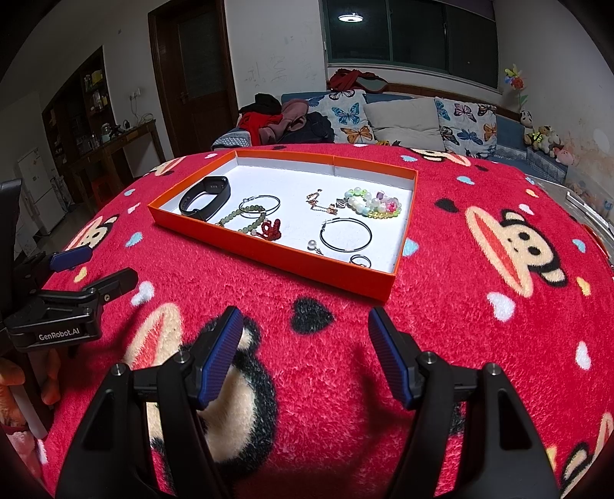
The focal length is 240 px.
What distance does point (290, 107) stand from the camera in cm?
138.5

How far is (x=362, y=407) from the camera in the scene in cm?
10.9

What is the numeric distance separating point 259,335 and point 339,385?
0.063 metres

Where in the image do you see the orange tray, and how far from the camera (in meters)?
(269,251), 0.183 meters

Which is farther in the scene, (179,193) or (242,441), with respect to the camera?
(179,193)

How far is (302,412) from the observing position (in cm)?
11.0

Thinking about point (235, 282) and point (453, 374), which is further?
point (235, 282)

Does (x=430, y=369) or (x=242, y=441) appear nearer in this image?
(x=430, y=369)

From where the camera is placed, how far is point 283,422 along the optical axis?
0.345ft

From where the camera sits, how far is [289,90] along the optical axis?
1.713 meters

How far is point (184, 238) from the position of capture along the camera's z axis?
0.237 meters

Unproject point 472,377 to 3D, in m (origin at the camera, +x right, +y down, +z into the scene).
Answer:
(0.061, 0.047, 0.063)

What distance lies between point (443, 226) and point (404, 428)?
0.206m

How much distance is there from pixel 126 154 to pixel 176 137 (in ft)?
2.725

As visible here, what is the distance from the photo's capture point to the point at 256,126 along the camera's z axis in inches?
49.76

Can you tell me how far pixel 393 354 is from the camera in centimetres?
8.0

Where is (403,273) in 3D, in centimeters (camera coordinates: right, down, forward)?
(7.9, 1.9, 18.5)

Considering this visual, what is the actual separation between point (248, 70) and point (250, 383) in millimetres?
2295
